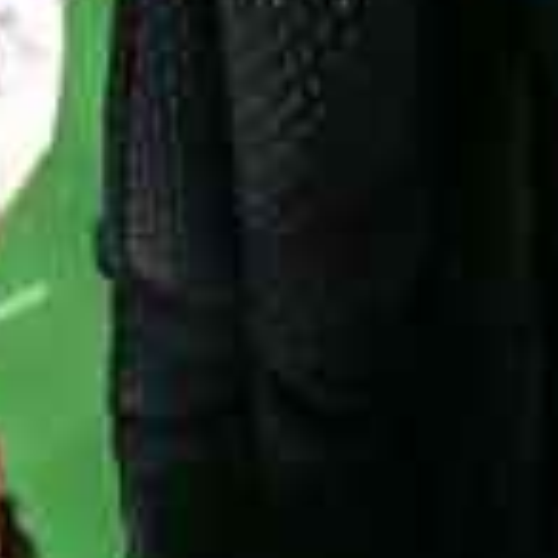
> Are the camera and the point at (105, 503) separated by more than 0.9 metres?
yes
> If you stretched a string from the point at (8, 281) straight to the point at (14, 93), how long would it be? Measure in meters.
0.56 metres
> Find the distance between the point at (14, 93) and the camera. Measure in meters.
0.78 metres
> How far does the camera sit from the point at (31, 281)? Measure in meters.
1.30 metres
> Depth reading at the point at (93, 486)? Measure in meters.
1.42 metres
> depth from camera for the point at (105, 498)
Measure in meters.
1.43 metres
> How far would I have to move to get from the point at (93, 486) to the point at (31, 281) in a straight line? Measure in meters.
0.28 metres
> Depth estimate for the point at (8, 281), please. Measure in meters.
1.28 metres
